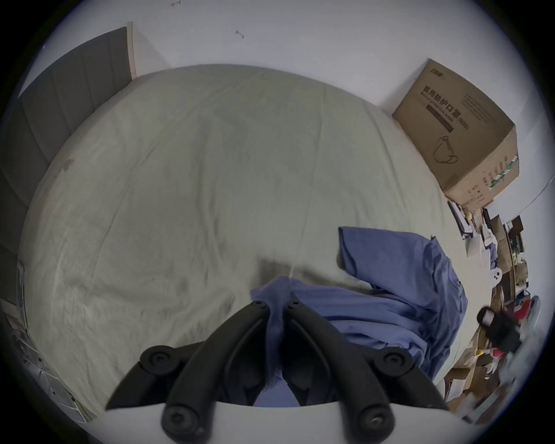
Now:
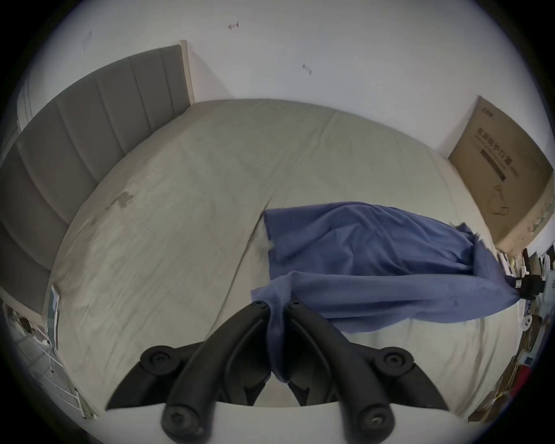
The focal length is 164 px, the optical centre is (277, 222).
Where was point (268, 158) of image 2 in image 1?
[178, 107]
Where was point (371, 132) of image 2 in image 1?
[295, 84]
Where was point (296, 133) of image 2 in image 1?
[212, 87]
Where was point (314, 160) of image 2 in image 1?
[219, 104]
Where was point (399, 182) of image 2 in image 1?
[309, 116]
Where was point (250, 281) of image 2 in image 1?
[138, 192]
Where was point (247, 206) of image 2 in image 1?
[149, 143]
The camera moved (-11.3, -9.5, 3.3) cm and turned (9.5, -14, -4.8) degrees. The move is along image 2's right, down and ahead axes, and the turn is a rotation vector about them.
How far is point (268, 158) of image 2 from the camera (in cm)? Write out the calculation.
Same point in image 1: (178, 107)
Lens distortion: too large to triangulate
Depth ≈ 32.8 cm
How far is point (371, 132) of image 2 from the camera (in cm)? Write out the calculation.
Same point in image 1: (295, 84)
Lens distortion: too large to triangulate
Depth ≈ 48.3 cm
